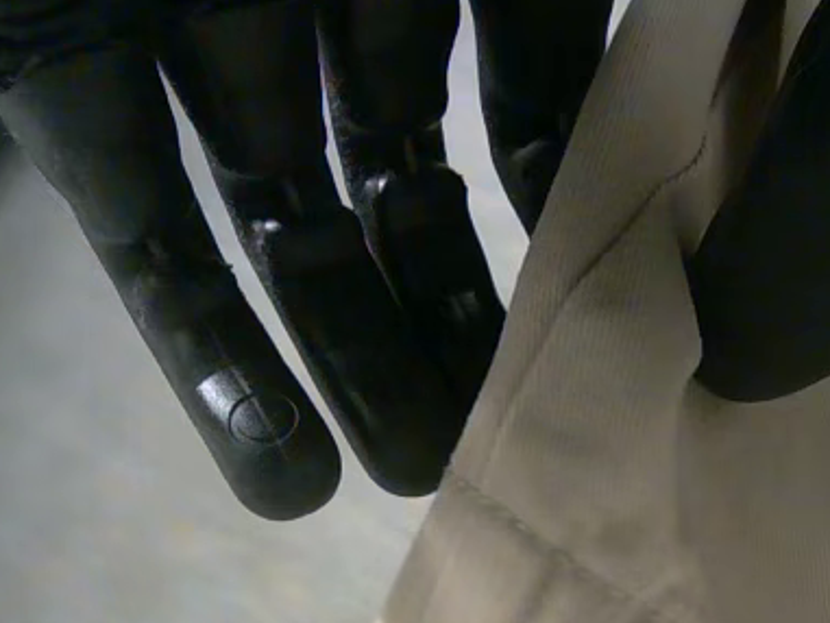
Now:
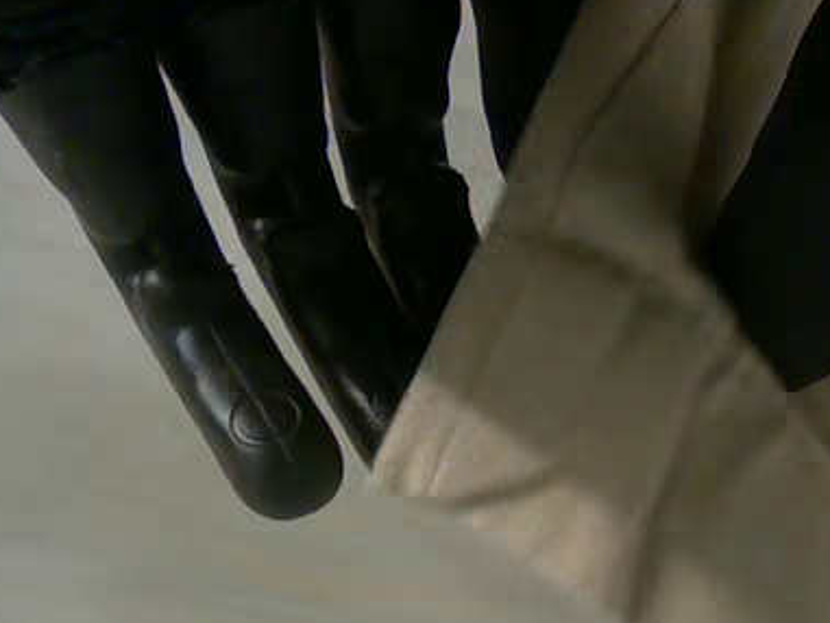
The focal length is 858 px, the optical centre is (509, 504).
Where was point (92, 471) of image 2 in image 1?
out of view
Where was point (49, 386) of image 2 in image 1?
[351, 620]
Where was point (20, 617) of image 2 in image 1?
out of view
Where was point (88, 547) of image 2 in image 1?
out of view
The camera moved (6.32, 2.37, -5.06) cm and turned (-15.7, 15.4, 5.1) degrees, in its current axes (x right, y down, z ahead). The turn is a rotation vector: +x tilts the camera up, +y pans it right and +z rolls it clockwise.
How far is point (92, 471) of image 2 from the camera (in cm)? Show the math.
Same point in image 1: out of view, so can't triangulate
Depth by eye ≈ 66.4 cm
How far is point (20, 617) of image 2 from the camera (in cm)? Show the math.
Same point in image 1: out of view, so can't triangulate
Depth by eye ≈ 67.5 cm
